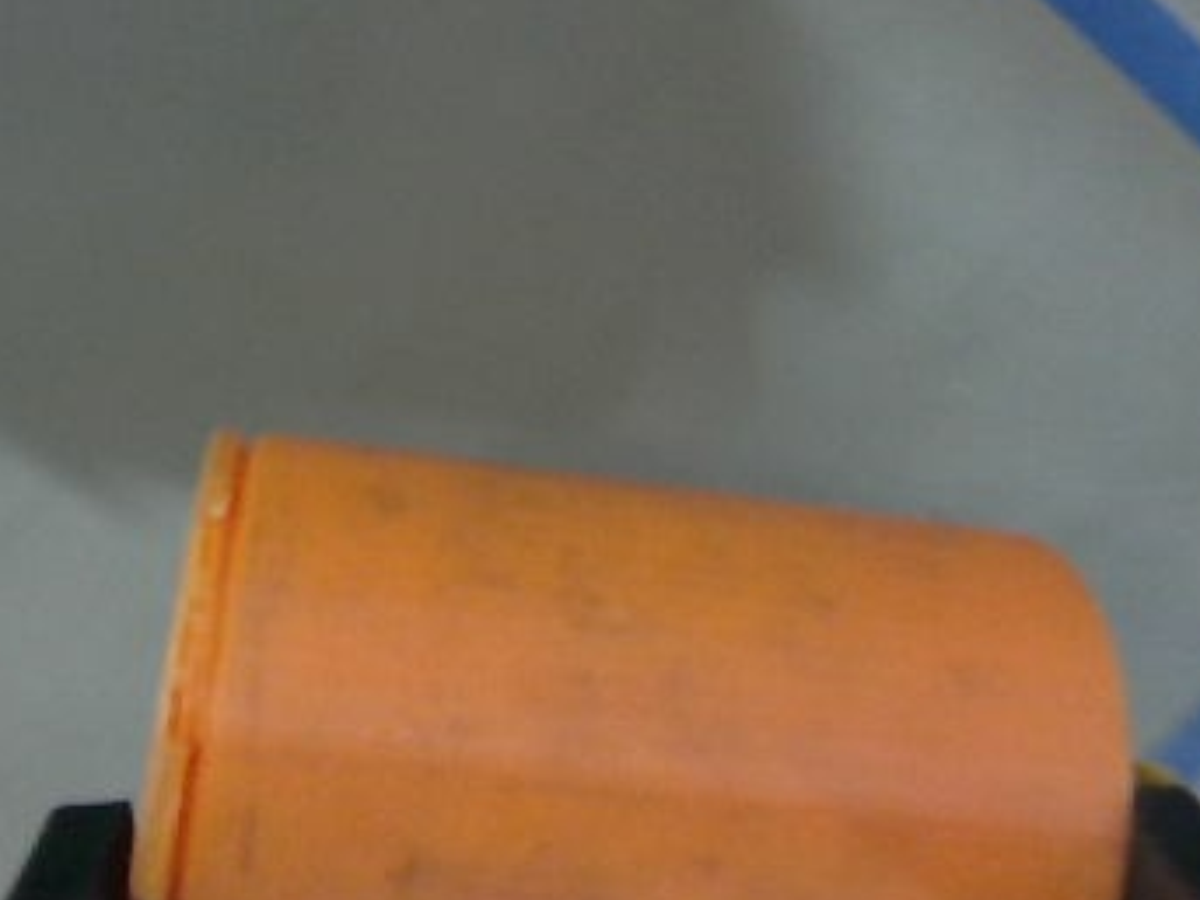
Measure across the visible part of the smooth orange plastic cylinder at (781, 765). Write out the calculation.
Real size ~ 8.2 cm
Endpoints: (165, 687), (1126, 810)
Size in pixels = sqrt((1126 - 165)**2 + (810 - 687)**2) = 969 px
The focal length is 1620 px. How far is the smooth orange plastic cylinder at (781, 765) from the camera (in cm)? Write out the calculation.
Distance = focal length * real size / size in pixels = 1620 * 8.2 / 969 = 13.7 cm
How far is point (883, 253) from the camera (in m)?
0.217
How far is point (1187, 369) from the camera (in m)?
0.224
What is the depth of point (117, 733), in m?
0.222
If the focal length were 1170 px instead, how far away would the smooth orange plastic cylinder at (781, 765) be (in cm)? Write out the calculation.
Distance = focal length * real size / size in pixels = 1170 * 8.2 / 969 = 9.9 cm
